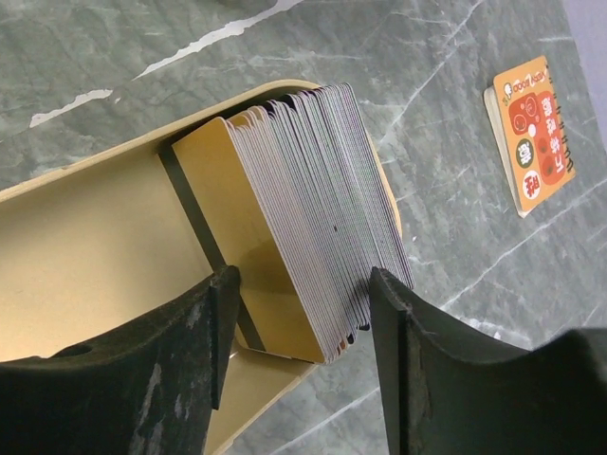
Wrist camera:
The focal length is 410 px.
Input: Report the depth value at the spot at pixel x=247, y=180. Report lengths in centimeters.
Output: 12.8 cm from the camera.
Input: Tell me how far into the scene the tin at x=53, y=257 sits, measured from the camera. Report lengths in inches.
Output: About 5.7 in.
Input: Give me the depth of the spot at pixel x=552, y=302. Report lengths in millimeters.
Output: Estimated at 343 mm.
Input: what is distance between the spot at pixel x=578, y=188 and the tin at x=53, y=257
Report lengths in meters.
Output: Roughly 0.412 m.
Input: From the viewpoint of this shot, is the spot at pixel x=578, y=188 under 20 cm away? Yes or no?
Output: no
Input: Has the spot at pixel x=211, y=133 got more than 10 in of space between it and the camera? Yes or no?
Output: no
